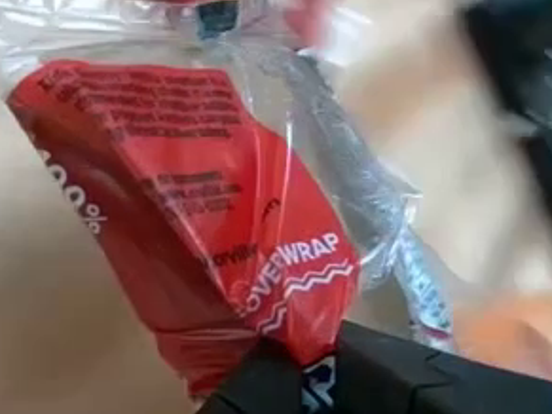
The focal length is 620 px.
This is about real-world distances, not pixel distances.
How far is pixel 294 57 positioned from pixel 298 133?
2.2 centimetres

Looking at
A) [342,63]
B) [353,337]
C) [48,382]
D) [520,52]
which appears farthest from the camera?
[520,52]

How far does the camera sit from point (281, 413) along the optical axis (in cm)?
6.8

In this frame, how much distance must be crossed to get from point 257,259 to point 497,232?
0.38m

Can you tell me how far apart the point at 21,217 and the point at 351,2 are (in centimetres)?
26.3

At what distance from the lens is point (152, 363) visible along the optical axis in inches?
7.23

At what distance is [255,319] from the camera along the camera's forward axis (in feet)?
0.30

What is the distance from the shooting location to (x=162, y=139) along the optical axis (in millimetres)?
103

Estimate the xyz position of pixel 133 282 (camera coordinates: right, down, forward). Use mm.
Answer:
(-24, 13, 102)

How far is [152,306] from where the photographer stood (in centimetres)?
10.2

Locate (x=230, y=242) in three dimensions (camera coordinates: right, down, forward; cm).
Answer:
(-0.7, 0.6, 9.9)

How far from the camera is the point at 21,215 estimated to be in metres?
0.17

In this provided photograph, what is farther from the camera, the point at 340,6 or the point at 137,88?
the point at 340,6

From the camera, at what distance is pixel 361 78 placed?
0.35m

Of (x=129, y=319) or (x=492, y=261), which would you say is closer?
(x=129, y=319)

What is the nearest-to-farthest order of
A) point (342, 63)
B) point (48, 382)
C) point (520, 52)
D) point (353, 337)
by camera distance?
point (353, 337), point (48, 382), point (342, 63), point (520, 52)

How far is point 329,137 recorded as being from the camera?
5.35 inches

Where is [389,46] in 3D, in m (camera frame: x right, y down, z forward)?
(0.070, -0.099, 0.392)

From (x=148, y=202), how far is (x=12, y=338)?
0.254 ft

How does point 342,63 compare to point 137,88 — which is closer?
point 137,88

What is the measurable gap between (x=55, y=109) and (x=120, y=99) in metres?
0.01

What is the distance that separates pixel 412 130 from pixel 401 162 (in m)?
0.04

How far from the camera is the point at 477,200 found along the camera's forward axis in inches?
16.78
